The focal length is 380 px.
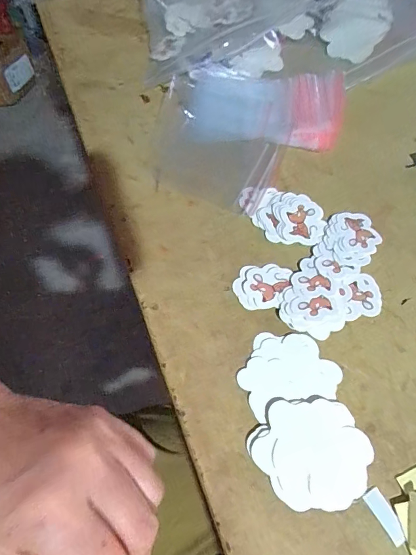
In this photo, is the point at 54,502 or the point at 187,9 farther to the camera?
the point at 187,9

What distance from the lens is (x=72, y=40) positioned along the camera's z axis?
1.438 ft

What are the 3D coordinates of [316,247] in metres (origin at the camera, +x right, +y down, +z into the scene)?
(0.085, -0.023, 0.301)

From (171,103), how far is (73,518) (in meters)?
0.354

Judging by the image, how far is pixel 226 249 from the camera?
0.307 metres

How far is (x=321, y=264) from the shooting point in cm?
29.2

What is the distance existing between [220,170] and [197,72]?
0.125 m

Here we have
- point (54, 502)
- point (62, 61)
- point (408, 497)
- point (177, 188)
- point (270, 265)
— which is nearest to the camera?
point (54, 502)

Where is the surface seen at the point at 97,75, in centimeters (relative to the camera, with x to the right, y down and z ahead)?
(-11.9, -21.8, 41.2)

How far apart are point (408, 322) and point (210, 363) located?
144 millimetres

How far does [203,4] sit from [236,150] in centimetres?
24.7

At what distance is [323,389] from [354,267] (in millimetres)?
97

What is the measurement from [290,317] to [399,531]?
13.6 centimetres

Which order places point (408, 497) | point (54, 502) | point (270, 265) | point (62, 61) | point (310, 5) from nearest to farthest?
point (54, 502)
point (408, 497)
point (270, 265)
point (62, 61)
point (310, 5)

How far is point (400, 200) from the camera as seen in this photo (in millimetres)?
328

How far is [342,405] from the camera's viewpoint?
24.4cm

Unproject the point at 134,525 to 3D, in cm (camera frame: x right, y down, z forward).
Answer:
(-3.2, 11.0, 17.0)

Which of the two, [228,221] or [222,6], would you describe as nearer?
[228,221]

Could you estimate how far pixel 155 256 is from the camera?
0.304m

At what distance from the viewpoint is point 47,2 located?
0.484 metres

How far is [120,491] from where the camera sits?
173 mm

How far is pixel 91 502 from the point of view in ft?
0.537
